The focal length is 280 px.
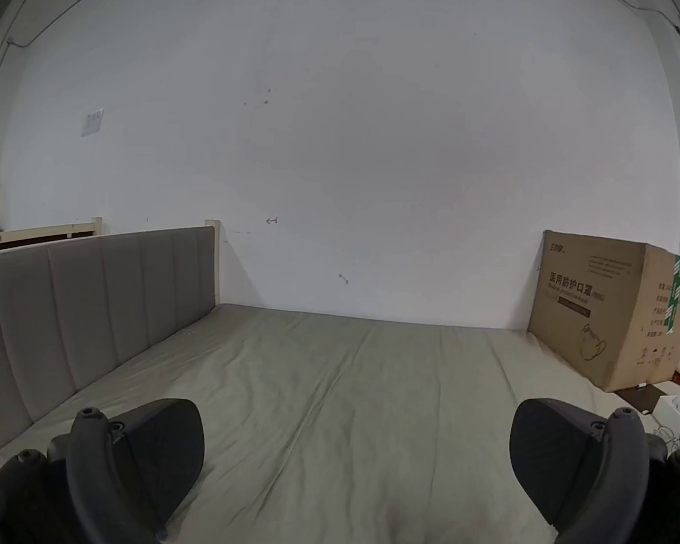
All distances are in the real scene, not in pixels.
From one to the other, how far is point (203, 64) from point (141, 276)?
1.144 meters

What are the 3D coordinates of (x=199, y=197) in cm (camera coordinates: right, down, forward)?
(-66.5, -35.0, 117.8)

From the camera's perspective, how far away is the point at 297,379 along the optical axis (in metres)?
0.683

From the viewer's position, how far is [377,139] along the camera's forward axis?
1.063 metres

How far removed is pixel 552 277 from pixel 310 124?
125.1 cm

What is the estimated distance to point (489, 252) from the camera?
1104 millimetres

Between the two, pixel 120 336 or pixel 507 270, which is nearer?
pixel 120 336

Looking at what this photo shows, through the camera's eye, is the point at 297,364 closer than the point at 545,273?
Yes

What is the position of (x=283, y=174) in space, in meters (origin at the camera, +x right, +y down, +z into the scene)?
(-0.244, -0.416, 1.126)

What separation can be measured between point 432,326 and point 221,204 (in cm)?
108.7

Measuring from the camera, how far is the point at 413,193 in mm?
1090

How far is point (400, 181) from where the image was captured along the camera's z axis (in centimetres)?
108.6

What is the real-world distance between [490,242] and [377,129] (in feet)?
2.278

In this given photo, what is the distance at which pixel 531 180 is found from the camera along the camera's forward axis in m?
1.018

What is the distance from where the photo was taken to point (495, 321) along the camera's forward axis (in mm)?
1154

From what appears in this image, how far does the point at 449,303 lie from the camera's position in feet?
3.803

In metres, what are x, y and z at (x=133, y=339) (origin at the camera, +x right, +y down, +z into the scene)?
(-0.610, 0.198, 0.660)

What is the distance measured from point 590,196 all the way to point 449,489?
146.0 cm

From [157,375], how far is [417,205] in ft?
3.572

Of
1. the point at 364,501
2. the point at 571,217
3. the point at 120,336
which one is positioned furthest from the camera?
the point at 571,217

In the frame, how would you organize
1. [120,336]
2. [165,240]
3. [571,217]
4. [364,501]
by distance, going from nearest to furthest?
[364,501]
[120,336]
[165,240]
[571,217]

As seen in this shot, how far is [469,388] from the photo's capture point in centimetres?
66.6

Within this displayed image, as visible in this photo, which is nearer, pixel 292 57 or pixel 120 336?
pixel 120 336
